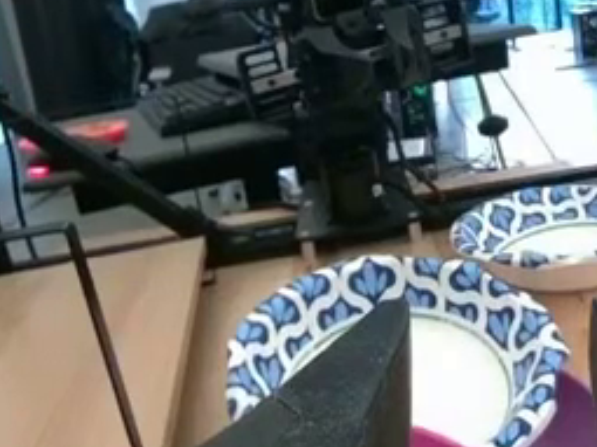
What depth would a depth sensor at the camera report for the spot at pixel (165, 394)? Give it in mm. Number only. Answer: 458
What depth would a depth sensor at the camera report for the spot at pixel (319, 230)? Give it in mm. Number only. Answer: 757
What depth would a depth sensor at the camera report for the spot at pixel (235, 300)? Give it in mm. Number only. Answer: 690
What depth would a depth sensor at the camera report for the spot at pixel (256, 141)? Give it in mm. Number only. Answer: 1091
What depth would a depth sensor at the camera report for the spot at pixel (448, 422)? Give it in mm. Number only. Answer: 420
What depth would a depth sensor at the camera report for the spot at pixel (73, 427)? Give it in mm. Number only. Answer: 443
